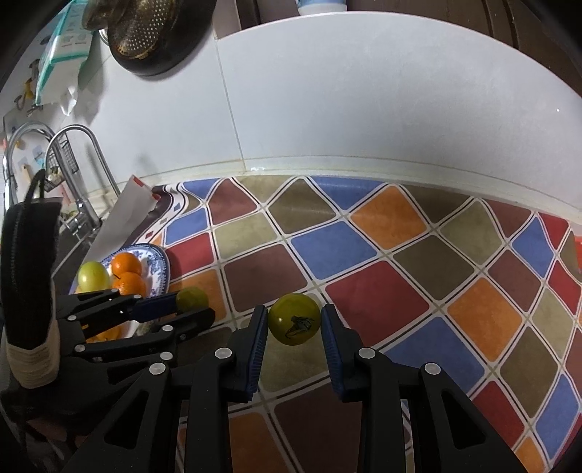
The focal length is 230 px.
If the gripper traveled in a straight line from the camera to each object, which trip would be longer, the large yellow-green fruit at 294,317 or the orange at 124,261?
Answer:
the orange
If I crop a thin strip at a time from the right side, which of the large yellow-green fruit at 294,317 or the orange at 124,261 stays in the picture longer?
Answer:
the orange
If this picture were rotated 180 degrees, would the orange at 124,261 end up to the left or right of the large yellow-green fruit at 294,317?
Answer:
right
